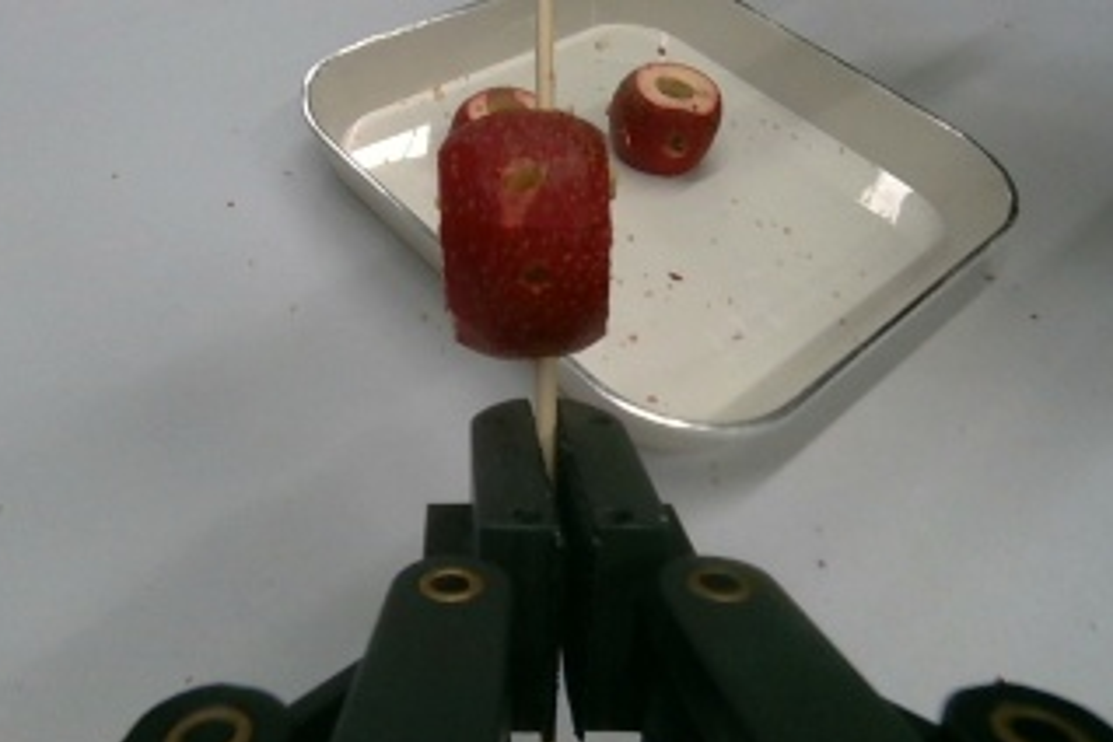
Operator: Moving the small cored fruit at [666, 110] toward the tray at [792, 253]: up or down, as seen in the picture?
Robot: down
Operator: Can you tell me if the small cored fruit at [666, 110] is too wide for a gripper that opens to 2 in? True or false?
Robot: false
